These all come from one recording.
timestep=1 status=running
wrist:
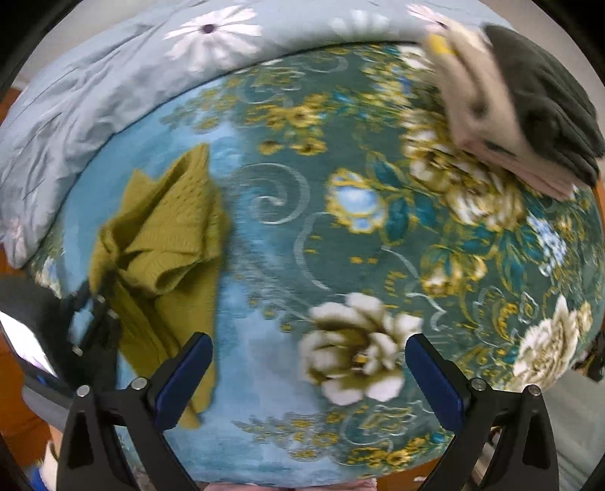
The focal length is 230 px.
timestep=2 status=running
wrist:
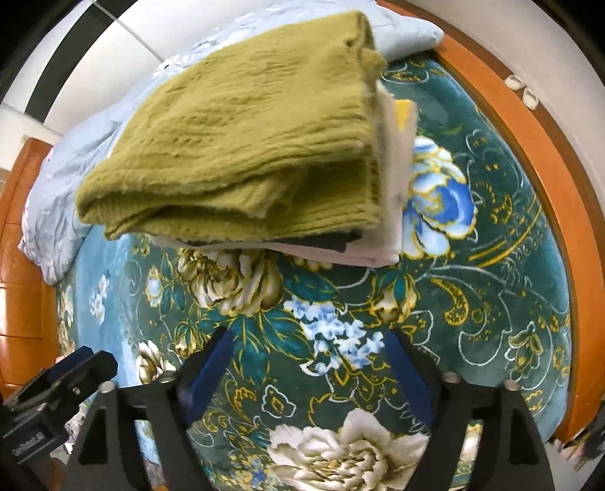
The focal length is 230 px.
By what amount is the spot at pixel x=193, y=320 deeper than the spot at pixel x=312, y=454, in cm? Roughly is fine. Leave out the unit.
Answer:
10
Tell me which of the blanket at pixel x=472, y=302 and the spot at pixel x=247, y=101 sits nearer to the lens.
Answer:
spot at pixel x=247, y=101
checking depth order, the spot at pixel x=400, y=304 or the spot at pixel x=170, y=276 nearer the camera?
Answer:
spot at pixel x=400, y=304
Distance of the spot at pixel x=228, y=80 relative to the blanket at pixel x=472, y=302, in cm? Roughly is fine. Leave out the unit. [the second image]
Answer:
34
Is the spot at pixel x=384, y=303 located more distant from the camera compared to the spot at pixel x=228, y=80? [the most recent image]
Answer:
Yes
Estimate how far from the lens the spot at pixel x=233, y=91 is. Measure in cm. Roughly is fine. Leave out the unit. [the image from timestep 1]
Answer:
28
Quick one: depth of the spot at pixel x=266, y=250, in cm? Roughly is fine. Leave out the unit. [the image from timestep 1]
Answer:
29
